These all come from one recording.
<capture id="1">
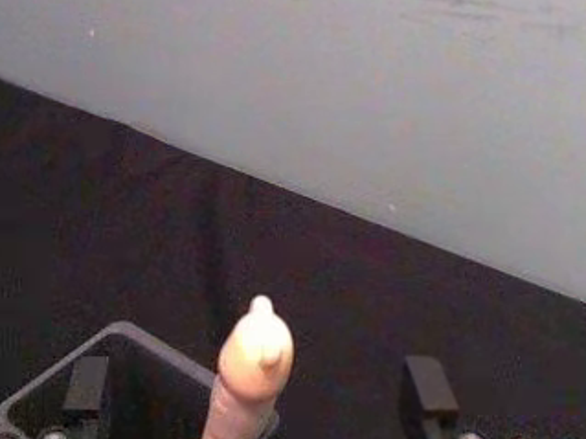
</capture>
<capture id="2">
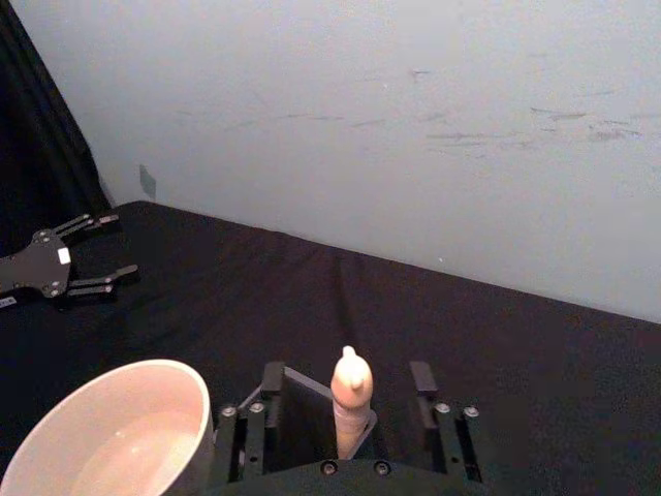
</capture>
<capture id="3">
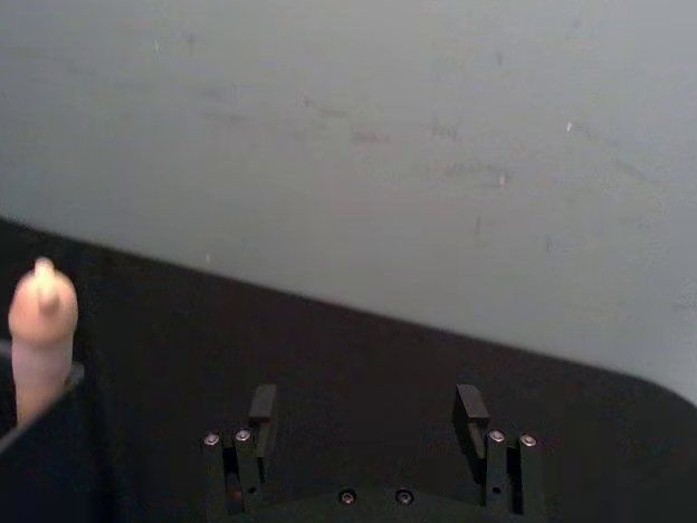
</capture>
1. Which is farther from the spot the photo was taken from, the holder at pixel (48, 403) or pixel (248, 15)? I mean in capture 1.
pixel (248, 15)
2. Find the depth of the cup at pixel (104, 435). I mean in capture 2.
That's 314 millimeters.
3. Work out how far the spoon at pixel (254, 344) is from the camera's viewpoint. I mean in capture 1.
Depth: 170 millimeters.
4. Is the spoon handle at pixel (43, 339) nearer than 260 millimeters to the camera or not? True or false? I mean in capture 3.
true
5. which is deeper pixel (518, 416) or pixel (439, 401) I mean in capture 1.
Pixel (518, 416) sits farther back.
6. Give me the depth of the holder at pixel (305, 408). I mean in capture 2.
Approximately 223 millimeters.
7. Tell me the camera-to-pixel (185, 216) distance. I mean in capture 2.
It's 745 millimeters away.
